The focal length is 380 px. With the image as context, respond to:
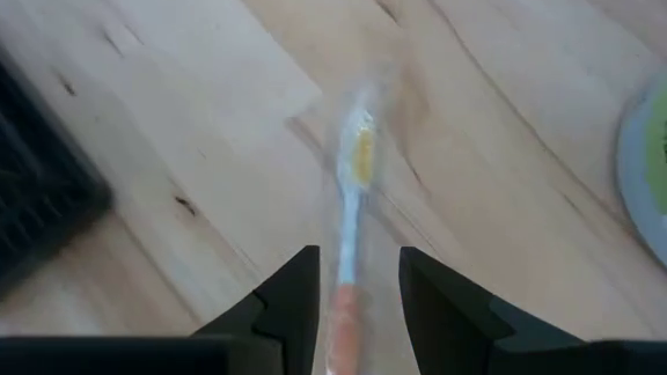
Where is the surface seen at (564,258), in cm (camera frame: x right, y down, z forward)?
(8.8, 2.7, 14.3)

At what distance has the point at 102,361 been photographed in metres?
0.033

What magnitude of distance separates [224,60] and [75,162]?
71 mm

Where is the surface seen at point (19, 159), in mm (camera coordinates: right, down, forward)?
(-121, -11, 140)

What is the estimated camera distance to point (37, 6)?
6.54 inches

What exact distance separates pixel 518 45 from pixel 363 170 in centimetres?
8.4

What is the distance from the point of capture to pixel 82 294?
14.4 centimetres

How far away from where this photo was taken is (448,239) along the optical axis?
0.145 meters

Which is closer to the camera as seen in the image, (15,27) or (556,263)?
(556,263)

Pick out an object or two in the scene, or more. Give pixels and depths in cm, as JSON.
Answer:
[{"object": "orange-handled toothbrush", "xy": [347, 237], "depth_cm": 14.6}]

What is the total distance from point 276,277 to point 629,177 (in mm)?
141

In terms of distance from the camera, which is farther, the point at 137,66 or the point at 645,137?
the point at 137,66

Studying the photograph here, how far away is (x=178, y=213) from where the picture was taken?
0.489 feet

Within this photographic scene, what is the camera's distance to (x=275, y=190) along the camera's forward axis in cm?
15.0

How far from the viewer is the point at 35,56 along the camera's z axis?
0.530 ft

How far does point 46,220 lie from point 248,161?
0.077 metres

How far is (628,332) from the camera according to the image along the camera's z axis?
13.9 cm
